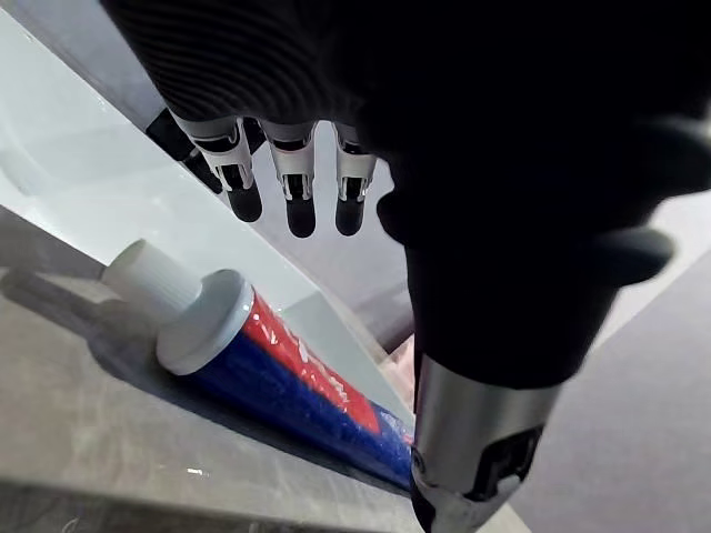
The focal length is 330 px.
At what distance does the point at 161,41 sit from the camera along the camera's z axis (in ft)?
0.223

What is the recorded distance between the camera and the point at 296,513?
7.3cm

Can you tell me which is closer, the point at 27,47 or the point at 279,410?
the point at 279,410

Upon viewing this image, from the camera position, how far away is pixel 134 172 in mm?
307

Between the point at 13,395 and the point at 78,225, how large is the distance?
0.293 metres

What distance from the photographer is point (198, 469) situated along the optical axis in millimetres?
62

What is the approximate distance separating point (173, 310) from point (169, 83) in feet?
0.191

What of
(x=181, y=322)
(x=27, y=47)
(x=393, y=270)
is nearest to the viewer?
(x=181, y=322)

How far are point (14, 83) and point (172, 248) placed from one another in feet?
0.544

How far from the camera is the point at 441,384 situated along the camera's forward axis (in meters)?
0.068

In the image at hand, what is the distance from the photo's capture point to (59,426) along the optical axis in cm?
6.6

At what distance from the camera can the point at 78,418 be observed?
70 millimetres

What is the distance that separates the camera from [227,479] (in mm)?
65

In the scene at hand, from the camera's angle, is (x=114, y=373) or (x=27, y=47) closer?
(x=114, y=373)

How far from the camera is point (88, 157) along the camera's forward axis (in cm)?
28.3

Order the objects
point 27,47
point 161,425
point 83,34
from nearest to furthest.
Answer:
point 161,425, point 27,47, point 83,34

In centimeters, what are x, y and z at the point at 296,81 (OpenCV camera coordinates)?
(-1.4, -4.1, 7.0)

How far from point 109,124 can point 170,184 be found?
0.065 meters

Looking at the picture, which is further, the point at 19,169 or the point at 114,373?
the point at 19,169

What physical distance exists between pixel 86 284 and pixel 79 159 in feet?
0.911

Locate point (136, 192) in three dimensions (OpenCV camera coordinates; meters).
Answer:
(-0.213, -0.077, 0.312)

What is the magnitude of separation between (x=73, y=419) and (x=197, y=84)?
80 millimetres

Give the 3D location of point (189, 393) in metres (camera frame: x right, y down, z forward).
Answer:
(-0.040, 0.027, 0.077)
